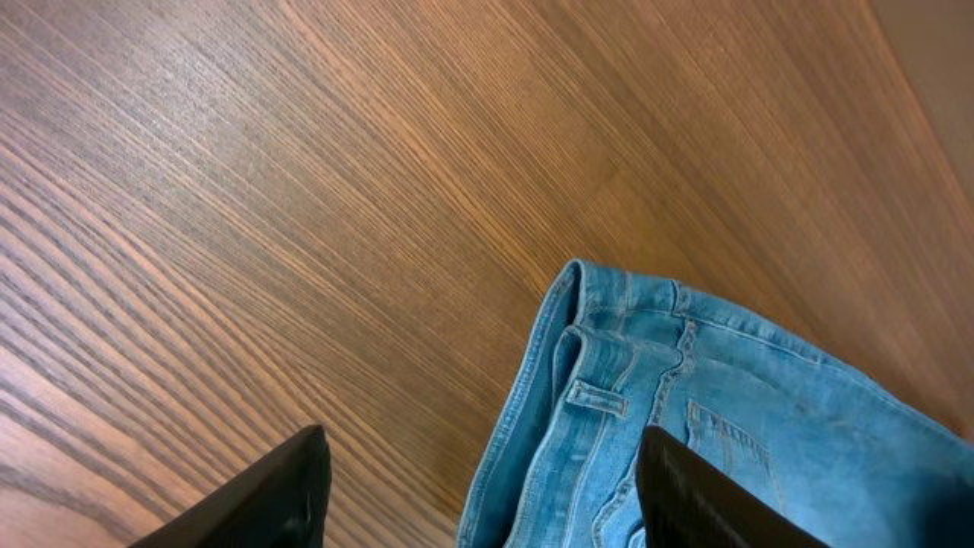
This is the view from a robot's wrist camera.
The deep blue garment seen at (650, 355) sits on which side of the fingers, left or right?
Right.

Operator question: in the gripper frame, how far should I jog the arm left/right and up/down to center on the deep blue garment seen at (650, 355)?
Right by 10.4 cm; down by 11.2 cm.

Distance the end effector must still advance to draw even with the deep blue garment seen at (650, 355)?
19.0 cm.

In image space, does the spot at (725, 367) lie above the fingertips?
Yes.

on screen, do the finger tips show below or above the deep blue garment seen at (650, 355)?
Below.

